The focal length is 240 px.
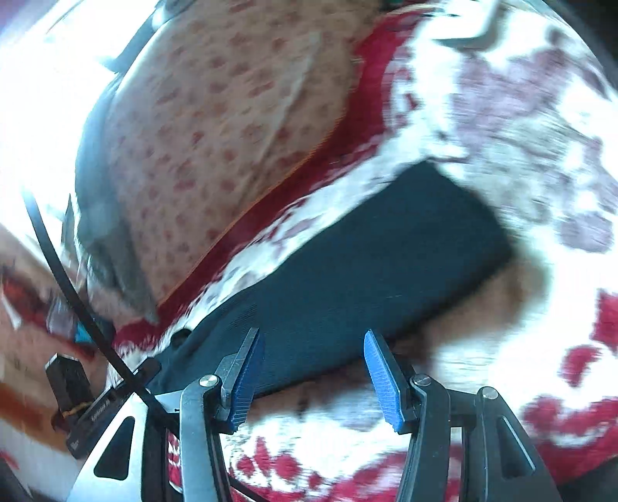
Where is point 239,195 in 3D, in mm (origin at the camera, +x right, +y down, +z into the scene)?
(-138, -151, 429)

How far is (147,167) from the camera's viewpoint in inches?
16.79

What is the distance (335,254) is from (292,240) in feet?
0.388

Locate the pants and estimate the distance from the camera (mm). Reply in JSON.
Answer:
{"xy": [348, 278], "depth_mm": 153}

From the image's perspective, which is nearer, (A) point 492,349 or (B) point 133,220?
(A) point 492,349

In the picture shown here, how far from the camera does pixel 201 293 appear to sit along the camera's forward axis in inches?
18.18

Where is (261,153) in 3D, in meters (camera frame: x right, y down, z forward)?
(-0.089, -0.217, 0.384)

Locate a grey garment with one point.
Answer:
(104, 216)

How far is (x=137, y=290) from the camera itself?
57.7cm

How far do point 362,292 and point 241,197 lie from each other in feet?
1.213

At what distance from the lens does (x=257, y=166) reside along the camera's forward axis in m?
0.397

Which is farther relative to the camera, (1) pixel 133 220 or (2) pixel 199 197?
(1) pixel 133 220

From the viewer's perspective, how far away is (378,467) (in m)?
0.101

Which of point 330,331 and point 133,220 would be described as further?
point 133,220

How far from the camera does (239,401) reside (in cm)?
7.2

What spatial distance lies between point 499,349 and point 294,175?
1.285 ft

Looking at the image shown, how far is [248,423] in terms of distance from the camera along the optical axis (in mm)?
184

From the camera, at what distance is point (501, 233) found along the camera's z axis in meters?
0.098

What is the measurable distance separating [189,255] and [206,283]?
0.100m
